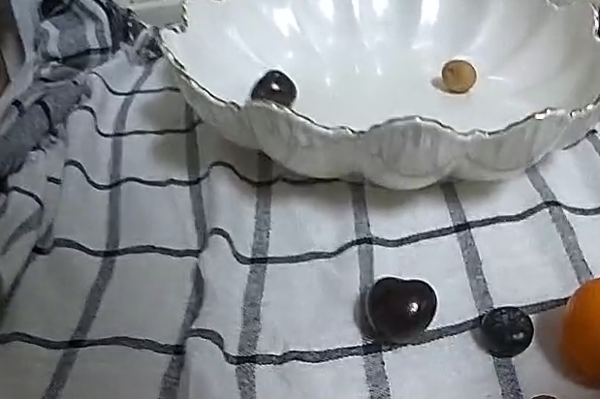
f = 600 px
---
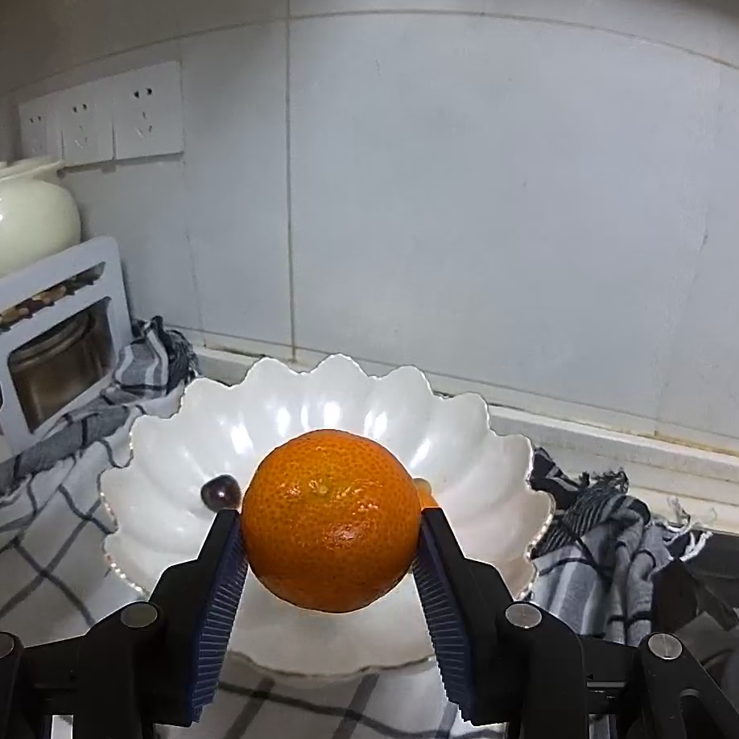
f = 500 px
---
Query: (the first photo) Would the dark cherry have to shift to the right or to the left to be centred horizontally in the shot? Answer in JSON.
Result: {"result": "left"}
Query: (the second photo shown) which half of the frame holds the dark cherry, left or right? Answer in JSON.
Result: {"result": "left"}
